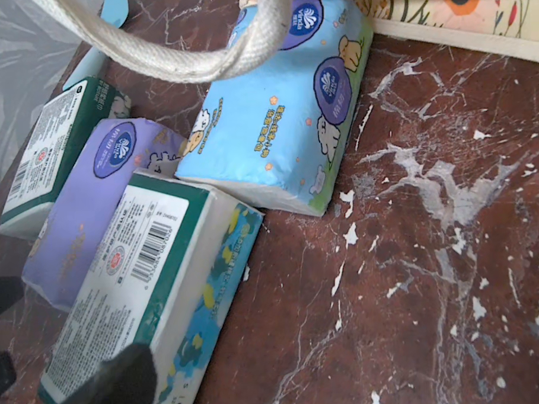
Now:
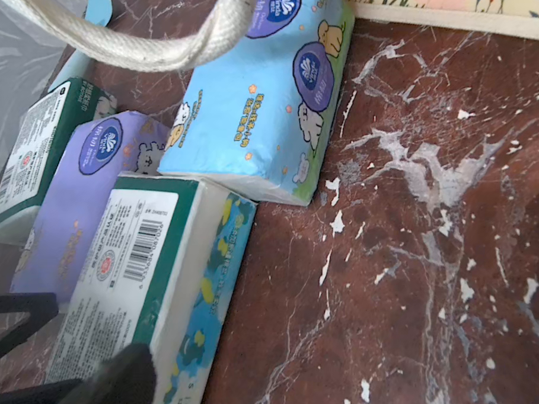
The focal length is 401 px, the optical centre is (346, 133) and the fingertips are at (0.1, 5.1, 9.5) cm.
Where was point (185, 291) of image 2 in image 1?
[187, 295]
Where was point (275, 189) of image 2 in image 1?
[292, 199]
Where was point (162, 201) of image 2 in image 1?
[173, 206]
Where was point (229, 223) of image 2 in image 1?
[235, 232]
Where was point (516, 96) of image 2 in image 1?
[532, 120]
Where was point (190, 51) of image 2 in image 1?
[221, 65]
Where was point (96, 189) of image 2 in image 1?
[108, 192]
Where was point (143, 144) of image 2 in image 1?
[154, 154]
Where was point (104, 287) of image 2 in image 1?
[113, 282]
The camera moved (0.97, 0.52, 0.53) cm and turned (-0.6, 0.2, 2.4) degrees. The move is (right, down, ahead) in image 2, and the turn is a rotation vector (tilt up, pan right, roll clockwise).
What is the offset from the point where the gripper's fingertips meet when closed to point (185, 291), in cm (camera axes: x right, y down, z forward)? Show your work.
In image 1: (187, 295)
Lens distortion: small
Corrected for the turn = (187, 295) rotated by (0.6, -0.2, -2.4) degrees = (193, 297)
Disparity in x = 193 - 185 = 8 px, too small to triangulate
Depth ≈ 22.9 cm
Right of the camera ≈ -9.2 cm
Down from the camera ≈ 8.5 cm
From the fingertips = (right, down, depth) - fingertips = (-9.2, 8.5, 22.9) - (0.1, 5.1, 9.5) = (-9.3, 3.4, 13.4) cm
Would closing now pinch that exact spot? no
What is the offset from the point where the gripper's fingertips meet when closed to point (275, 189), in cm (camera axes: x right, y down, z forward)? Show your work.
In image 1: (292, 199)
Lens distortion: small
Corrected for the turn = (292, 199) rotated by (0.6, -0.2, -2.4) degrees = (293, 197)
Disparity in x = 293 - 275 = 18 px
Pixels from centre = 293 - 346 = -53 px
Depth = (focal length · move right - pixels from centre · move ahead) / disparity = (401 · 0.97 - (-53) · 0.53) / 18 = (388.97 - (-28.09)) / 18 = 417.06 / 18 = 23.2 cm
Right of the camera ≈ -4.1 cm
Down from the camera ≈ 3.0 cm
From the fingertips = (right, down, depth) - fingertips = (-4.1, 3.0, 23.2) - (0.1, 5.1, 9.5) = (-4.2, -2.1, 13.7) cm
Would closing now pinch that exact spot? no
